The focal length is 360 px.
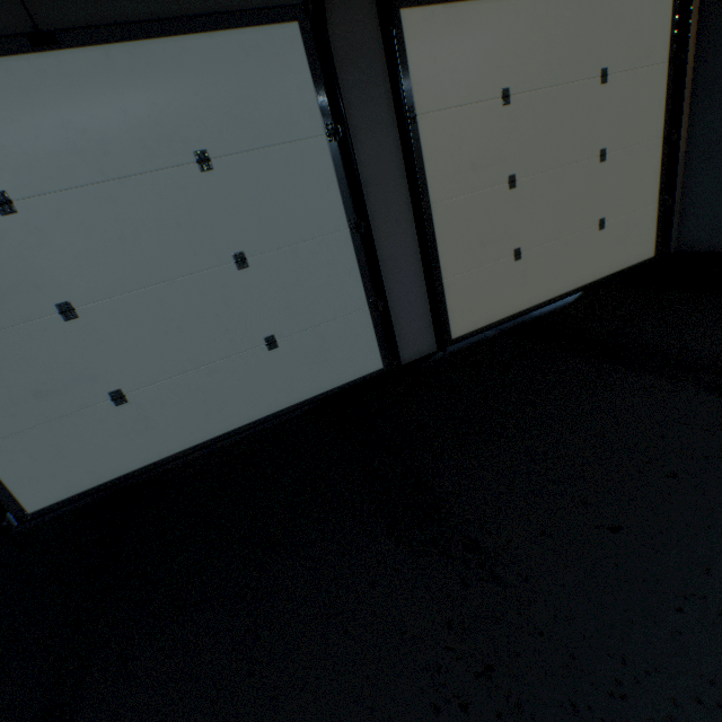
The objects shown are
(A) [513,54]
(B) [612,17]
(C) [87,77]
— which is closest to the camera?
(C) [87,77]

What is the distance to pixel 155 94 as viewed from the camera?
5.66 ft

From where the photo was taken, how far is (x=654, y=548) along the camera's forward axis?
1.10 meters

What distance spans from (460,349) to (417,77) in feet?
5.72

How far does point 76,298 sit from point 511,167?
282 cm

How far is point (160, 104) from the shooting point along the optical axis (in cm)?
174

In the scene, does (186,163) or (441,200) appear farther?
(441,200)

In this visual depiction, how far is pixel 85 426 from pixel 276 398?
1.06 m

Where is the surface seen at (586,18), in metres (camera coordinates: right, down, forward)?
(1.52, -2.31, 2.44)

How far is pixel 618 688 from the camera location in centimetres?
85

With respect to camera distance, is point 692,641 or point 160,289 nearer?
point 692,641

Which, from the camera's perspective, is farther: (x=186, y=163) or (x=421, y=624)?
(x=186, y=163)

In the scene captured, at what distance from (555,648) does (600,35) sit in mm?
3596

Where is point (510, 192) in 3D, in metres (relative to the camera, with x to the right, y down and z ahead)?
(1.08, -1.22, 2.61)

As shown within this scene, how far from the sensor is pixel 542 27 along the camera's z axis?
7.68 ft

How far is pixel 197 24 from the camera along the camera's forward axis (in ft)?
5.61

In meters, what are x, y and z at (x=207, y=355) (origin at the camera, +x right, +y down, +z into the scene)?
(-0.92, -0.03, 2.15)

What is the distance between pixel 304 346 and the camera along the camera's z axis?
2.36m

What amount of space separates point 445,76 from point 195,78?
144 centimetres

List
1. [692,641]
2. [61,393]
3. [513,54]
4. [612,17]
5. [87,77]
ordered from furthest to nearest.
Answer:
[612,17], [513,54], [61,393], [87,77], [692,641]

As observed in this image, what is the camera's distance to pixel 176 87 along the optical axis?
1.75 m

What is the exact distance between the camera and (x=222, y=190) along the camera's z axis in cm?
194

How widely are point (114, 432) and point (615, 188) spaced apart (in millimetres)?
4060
